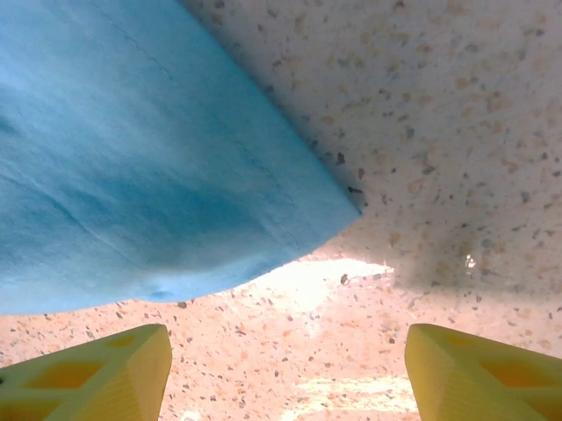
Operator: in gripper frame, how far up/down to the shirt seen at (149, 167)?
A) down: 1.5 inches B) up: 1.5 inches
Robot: B
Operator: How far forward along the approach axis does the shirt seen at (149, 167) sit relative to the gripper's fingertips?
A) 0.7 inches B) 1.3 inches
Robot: B
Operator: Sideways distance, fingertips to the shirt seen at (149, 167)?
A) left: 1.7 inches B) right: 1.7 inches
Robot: A
